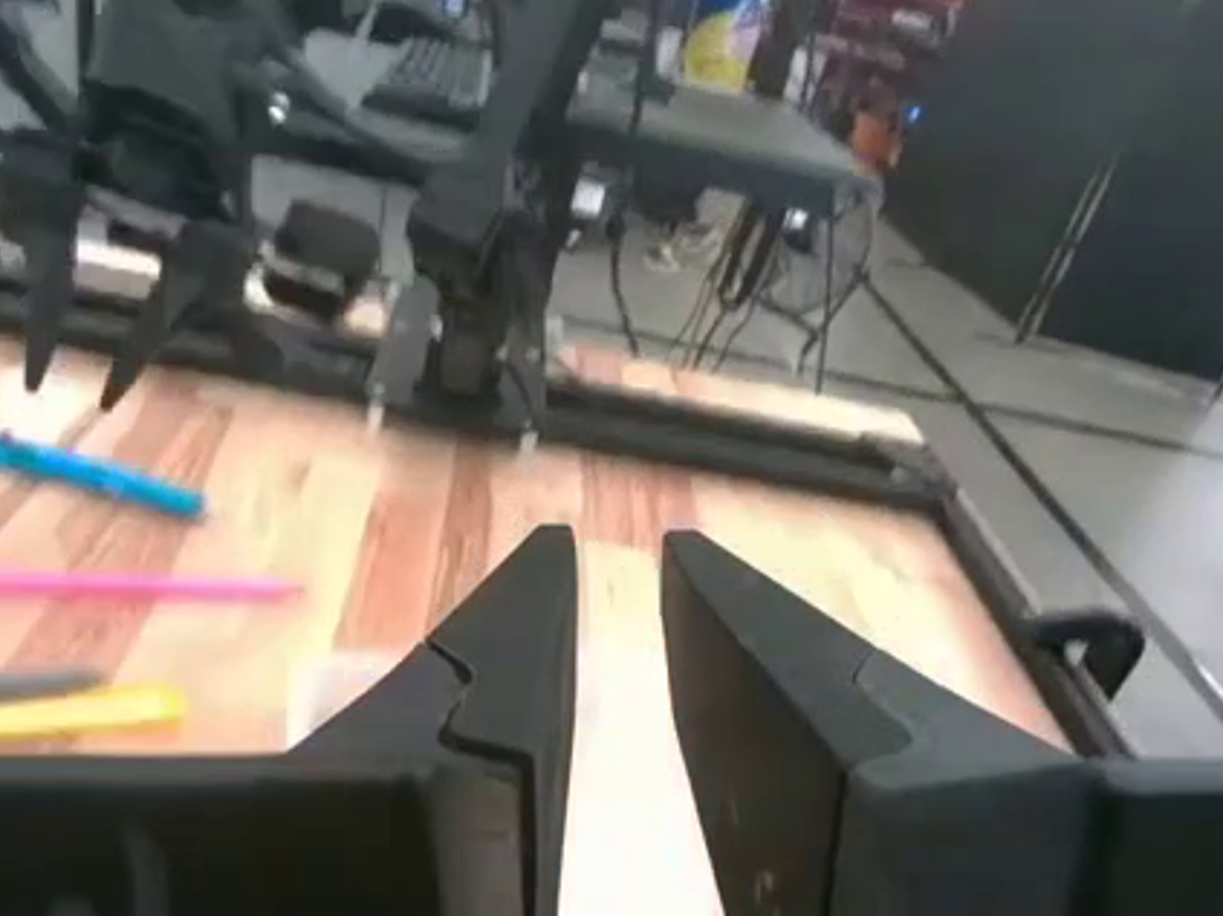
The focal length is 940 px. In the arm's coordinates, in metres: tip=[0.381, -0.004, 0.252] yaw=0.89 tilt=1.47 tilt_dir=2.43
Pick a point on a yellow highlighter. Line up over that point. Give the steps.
Yellow highlighter: at (146, 703)
Going straight down, the gripper lands: below the image
Gap right in the image ≈ -0.112 m
Gap up in the image ≈ 0.208 m
Image right, in the arm's axes = (cos(yaw), sin(yaw)) = (cos(0.89), sin(0.89)) = (0.629, 0.777)
Image up, in the arm's axes = (-sin(yaw), cos(yaw)) = (-0.777, 0.629)
Move = gap right × image right + gap up × image up = -0.112 × (0.629, 0.777) + 0.208 × (-0.777, 0.629) = (-0.232, 0.044) m
Goal = tip + move = (0.381, -0.004) + (-0.232, 0.044) = (0.149, 0.040) m
Length of the move = √((-0.232)² + 0.044²) = 0.236 m
Already lined up (within 0.02 m)? 0.236 ≥ 0.02, so no
